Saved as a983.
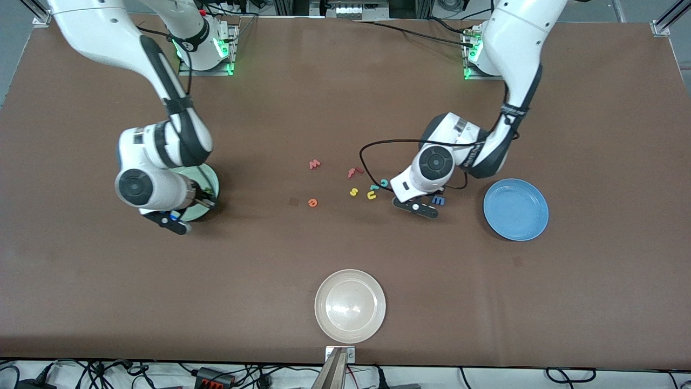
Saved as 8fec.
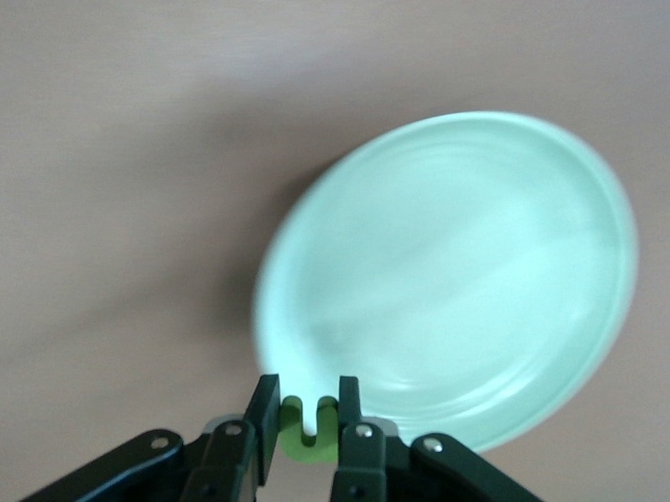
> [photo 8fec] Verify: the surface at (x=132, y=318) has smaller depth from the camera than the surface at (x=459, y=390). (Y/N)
Y.
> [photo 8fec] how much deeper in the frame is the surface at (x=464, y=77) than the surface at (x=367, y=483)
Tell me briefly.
102 mm farther.
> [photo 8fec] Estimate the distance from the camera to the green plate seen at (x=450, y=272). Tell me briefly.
The green plate seen at (x=450, y=272) sits about 221 mm away.
